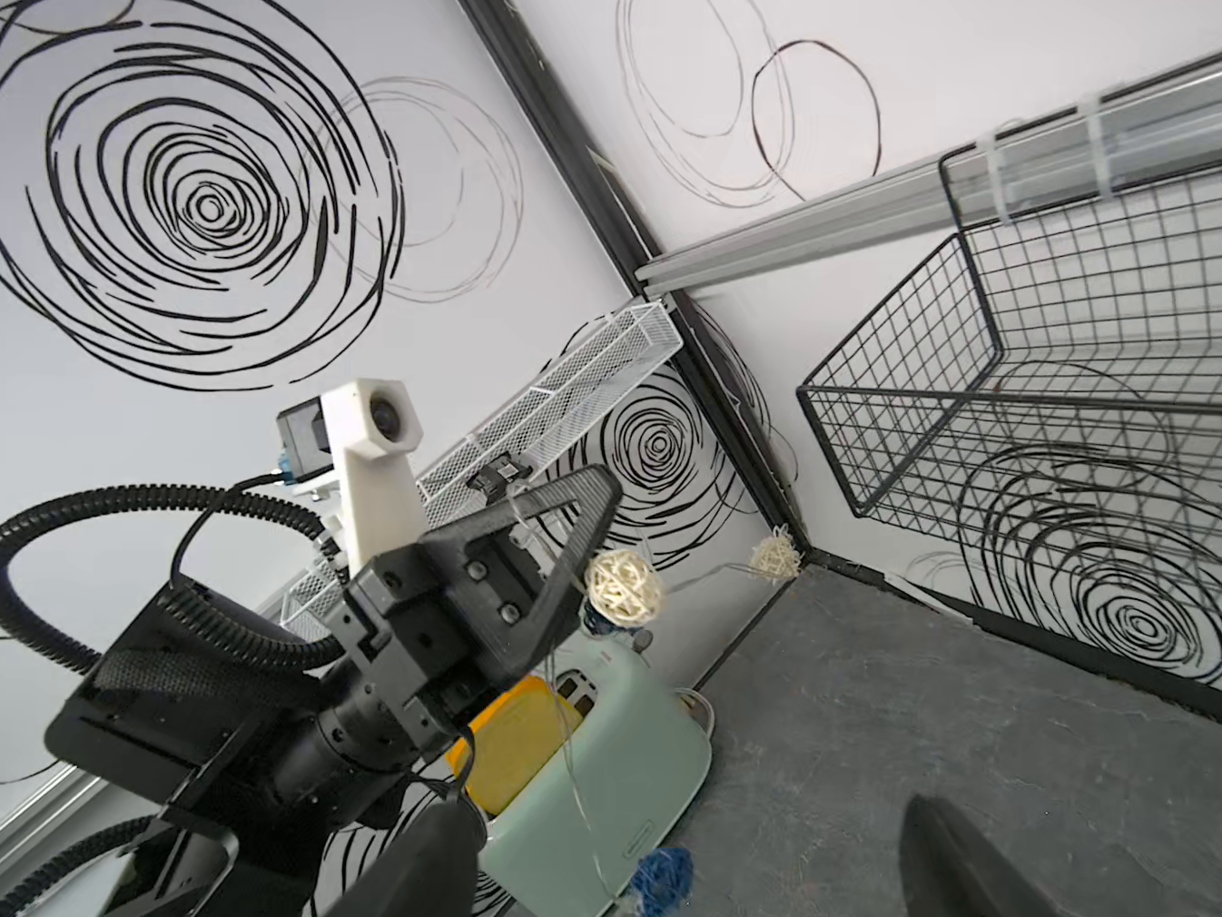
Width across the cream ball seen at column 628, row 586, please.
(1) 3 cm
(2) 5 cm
1
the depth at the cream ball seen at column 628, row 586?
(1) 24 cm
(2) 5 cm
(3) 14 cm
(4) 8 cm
1
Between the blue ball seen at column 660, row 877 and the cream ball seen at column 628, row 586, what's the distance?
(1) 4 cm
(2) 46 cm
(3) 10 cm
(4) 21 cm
2
